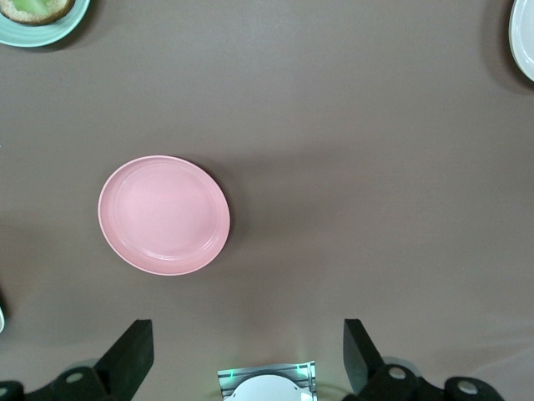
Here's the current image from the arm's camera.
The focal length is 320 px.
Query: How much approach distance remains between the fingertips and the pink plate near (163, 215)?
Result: roughly 13.8 inches
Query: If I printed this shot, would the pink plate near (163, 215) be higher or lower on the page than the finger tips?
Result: higher
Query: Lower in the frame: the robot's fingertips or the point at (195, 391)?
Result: the point at (195, 391)
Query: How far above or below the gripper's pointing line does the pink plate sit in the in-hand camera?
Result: up by 0.6 inches
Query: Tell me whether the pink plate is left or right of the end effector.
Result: left
